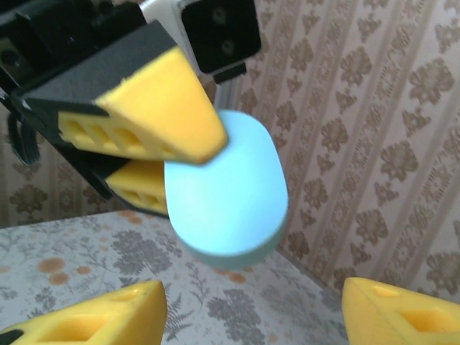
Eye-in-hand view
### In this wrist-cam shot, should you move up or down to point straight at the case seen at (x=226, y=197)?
up

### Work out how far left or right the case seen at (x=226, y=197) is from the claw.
left 9 millimeters

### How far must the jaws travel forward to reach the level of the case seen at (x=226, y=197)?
about 14 millimeters

